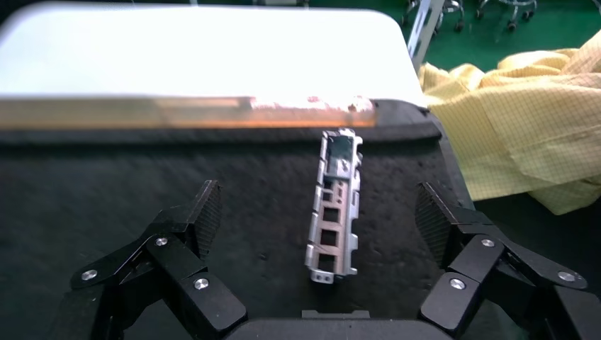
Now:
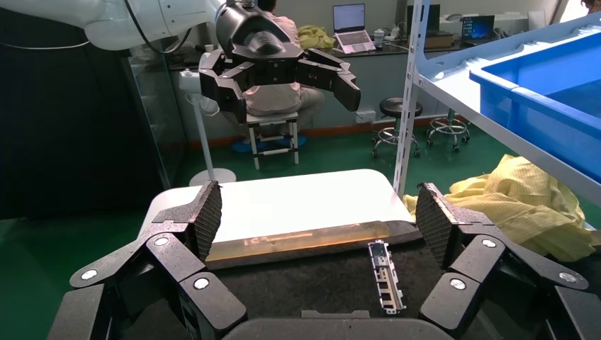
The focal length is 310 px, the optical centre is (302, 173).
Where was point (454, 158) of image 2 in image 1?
[504, 39]
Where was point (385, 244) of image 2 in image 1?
[356, 140]
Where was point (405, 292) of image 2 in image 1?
[367, 235]
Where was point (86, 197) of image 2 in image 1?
hidden
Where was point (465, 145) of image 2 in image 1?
[524, 24]
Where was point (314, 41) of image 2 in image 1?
out of view
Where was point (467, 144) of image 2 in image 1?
[527, 23]
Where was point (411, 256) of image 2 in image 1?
[401, 167]
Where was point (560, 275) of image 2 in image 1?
on the gripper
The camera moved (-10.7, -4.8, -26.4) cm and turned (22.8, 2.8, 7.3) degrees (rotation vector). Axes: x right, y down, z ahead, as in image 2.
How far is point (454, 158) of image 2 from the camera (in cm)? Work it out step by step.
Match in image 1: (504, 39)
Lens distortion: small
Without the rotation = (504, 39) rotated by (-22.8, -2.8, -7.3) degrees = (457, 151)
Parallax in y = 151 − 158 = -7 px, too small to triangulate
Depth ≈ 249.9 cm
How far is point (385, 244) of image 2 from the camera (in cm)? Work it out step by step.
Match in image 1: (356, 140)
Lens distortion: small
Without the rotation = (356, 140) rotated by (-22.8, -2.8, -7.3) degrees = (345, 260)
Parallax in x = 345 − 385 = -40 px
Pixels from centre = 345 − 302 = 43 px
Depth = (focal length × move right − pixels from centre × move ahead) / parallax = (310 × (-10.7) − 43 × (-26.4)) / (-40) = (-3317 − (-1135.2)) / (-40) = -2181.8 / (-40) = 54.5 cm
